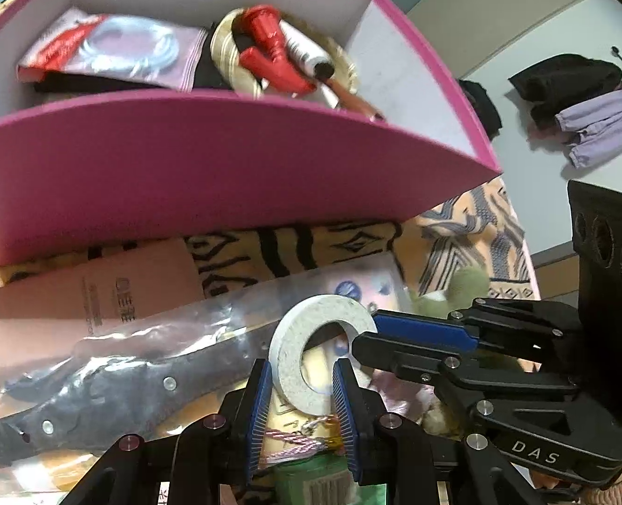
sensor-to-point (368, 427) distance (cm)	6.9
Euclidean point (384, 167)–point (547, 349) (cm)	11.9
Euclidean distance point (368, 427) to point (67, 285) (cm)	13.8
viewer distance to point (384, 167) (cm)	12.0
depth at point (65, 273) (cm)	9.9
point (204, 177) range from camera (cm)	9.6
point (323, 110) / point (65, 273) distance (cm)	13.1
